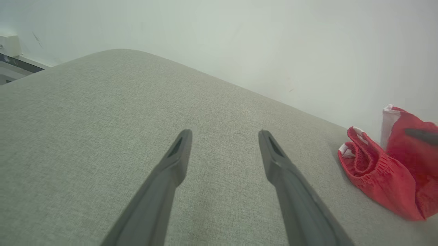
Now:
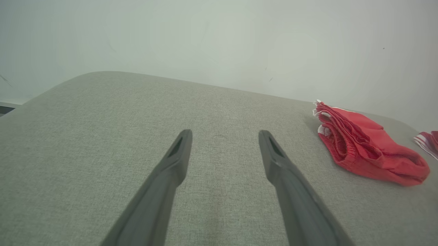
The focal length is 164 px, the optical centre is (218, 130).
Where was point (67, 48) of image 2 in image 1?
[102, 21]
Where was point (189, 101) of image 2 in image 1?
[214, 95]
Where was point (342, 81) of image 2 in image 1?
[361, 107]
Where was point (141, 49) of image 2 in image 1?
[173, 36]
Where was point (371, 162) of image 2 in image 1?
[383, 190]
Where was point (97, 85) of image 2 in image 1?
[129, 62]
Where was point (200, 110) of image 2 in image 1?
[223, 106]
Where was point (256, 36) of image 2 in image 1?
[287, 45]
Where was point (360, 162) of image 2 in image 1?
[372, 188]
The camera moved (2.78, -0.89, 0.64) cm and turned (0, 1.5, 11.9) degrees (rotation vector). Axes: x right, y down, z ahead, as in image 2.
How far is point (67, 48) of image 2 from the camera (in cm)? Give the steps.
In image 1: (102, 21)
Lens distortion: too large to triangulate
Depth: about 55.1 cm
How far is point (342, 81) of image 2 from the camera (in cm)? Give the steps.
In image 1: (361, 107)
Lens distortion: too large to triangulate
Depth: about 65.0 cm
